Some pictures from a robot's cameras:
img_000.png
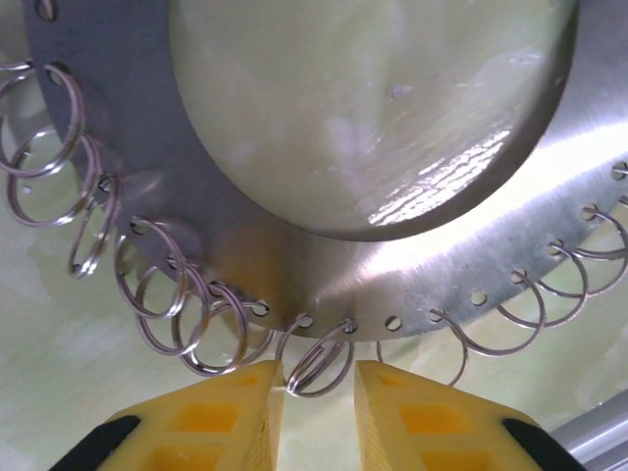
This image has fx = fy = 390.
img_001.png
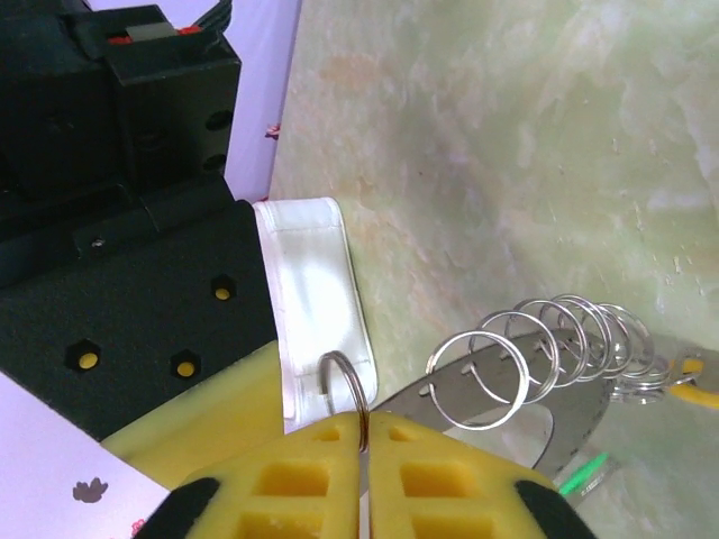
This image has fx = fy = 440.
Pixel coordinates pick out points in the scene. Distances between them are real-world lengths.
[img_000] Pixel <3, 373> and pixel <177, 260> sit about 5.6 cm from each other.
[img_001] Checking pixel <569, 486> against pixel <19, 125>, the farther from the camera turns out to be pixel <569, 486>.
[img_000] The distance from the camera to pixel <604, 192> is 9.9 cm.
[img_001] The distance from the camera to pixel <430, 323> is 37.2 cm.
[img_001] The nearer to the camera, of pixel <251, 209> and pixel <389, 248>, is pixel <251, 209>.
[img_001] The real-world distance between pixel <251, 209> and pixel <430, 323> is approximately 28.9 cm.
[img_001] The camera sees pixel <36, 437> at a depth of 62.8 cm.
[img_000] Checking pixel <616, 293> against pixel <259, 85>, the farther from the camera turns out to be pixel <616, 293>.
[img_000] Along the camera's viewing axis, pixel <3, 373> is 9.8 cm out.
